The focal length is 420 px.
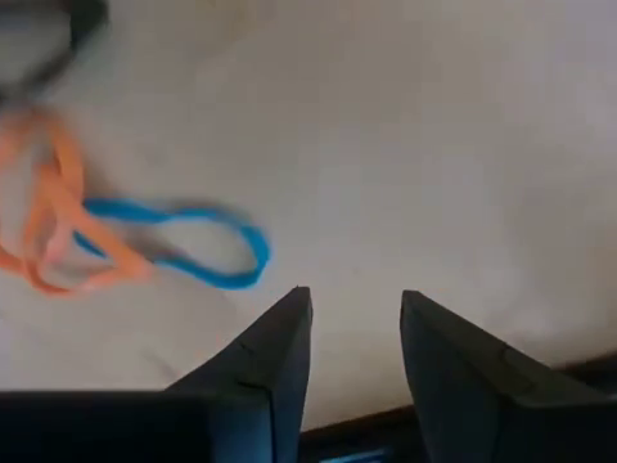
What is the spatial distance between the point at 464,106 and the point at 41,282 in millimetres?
173

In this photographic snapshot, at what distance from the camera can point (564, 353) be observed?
0.189 metres

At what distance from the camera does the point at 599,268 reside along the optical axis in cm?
15.6

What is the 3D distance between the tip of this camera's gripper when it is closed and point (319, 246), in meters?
0.050

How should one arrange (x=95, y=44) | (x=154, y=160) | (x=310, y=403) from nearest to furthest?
(x=95, y=44), (x=154, y=160), (x=310, y=403)

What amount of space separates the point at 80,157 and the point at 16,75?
0.091ft

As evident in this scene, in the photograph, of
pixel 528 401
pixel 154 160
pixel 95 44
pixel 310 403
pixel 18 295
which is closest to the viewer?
pixel 528 401

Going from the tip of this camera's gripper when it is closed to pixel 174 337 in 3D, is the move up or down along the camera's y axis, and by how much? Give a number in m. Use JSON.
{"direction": "down", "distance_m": 0.030}

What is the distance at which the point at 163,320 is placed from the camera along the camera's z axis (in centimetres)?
18.7

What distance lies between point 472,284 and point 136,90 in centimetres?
13.8

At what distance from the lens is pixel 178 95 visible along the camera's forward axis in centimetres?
12.2

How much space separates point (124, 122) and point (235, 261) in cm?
6.3

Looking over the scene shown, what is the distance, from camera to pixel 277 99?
122mm

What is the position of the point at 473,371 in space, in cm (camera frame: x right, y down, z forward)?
(2.7, 2.3, 6.7)

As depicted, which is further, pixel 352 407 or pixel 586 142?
pixel 352 407

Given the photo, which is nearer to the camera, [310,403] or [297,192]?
[297,192]

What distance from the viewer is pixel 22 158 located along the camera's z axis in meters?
0.138

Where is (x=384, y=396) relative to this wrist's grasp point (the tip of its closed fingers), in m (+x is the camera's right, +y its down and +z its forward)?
(0.027, 0.068, 0.110)

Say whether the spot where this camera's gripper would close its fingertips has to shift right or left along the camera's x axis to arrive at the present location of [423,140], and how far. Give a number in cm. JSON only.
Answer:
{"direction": "right", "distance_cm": 2.2}

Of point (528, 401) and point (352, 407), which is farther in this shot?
point (352, 407)

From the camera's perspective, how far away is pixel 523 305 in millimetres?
171

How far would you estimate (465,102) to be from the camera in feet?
0.392

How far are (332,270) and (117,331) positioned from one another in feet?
0.347

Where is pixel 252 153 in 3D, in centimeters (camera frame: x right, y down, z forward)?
(-1.8, -2.5, 13.3)

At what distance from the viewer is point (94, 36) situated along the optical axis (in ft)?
0.372

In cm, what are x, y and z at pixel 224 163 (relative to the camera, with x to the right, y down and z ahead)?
(-2.7, -2.2, 13.6)

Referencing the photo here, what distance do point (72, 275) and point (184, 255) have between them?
5.0 cm
